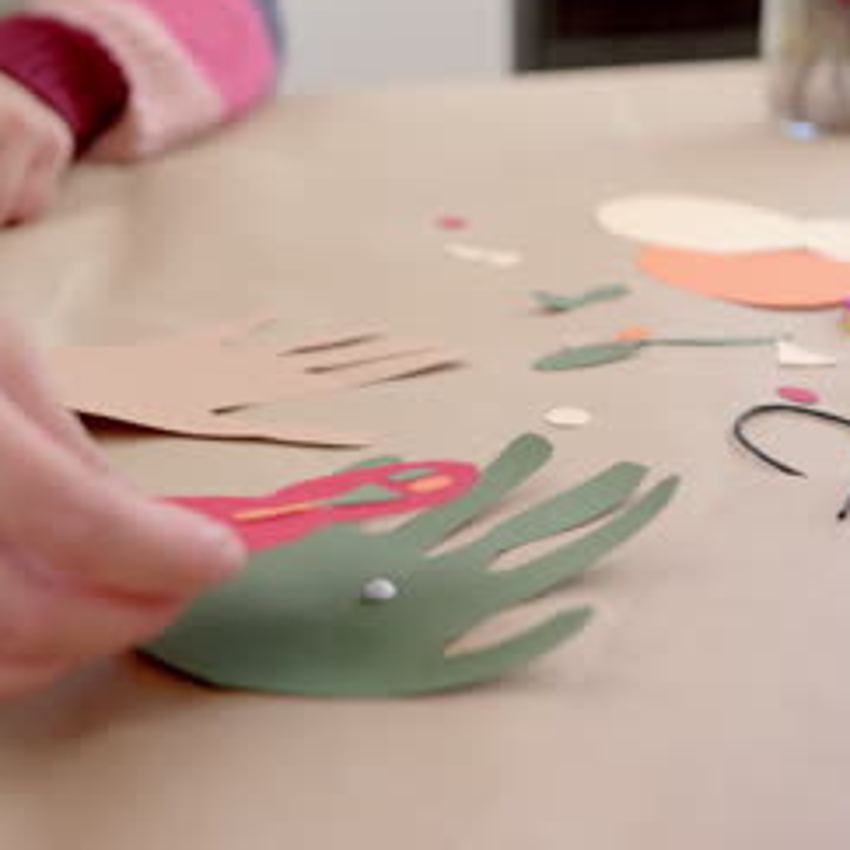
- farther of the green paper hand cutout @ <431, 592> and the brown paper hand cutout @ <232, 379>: The brown paper hand cutout.
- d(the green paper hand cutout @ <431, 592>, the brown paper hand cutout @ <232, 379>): 0.155 m.
